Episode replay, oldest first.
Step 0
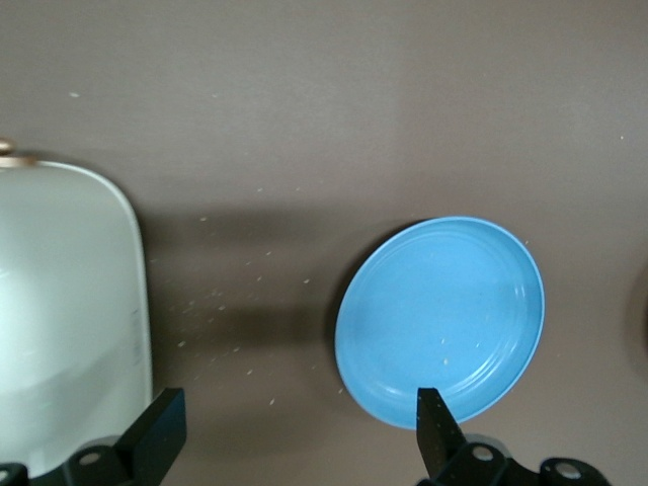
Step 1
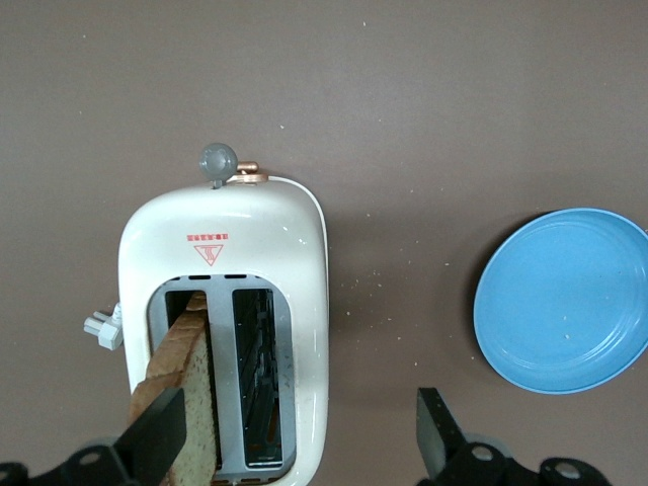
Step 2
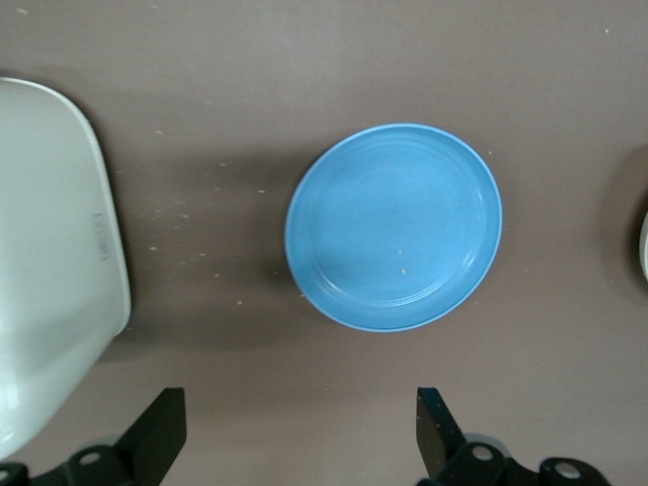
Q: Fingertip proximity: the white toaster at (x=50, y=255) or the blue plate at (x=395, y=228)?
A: The white toaster
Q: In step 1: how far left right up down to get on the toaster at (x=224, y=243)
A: 5.0 cm to the left and 5.8 cm up
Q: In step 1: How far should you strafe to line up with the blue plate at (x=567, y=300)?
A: 26.5 cm to the right
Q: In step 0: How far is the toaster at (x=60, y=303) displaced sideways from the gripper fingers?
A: 10.5 cm to the left
